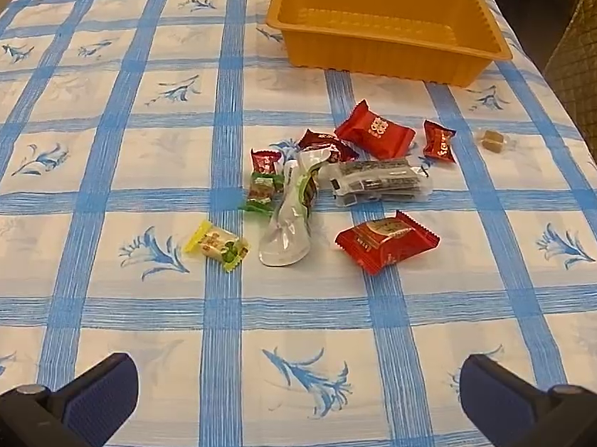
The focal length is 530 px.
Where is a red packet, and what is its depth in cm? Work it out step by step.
Pixel: (386, 138)
Endpoints: (348, 117), (406, 152)
Size in pixels = √((406 - 348)² + (152 - 117)²) = 68 px
Real size ≈ 6.5 cm
Distance from the camera = focal length × real size / size in pixels = 530 × 6.5 / 68 = 50.7 cm
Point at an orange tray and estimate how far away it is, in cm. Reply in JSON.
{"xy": [314, 7], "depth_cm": 69.5}
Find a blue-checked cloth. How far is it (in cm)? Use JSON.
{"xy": [14, 247], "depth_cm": 40.0}
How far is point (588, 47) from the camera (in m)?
0.995
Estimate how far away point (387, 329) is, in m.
0.377
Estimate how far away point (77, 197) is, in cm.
44.0
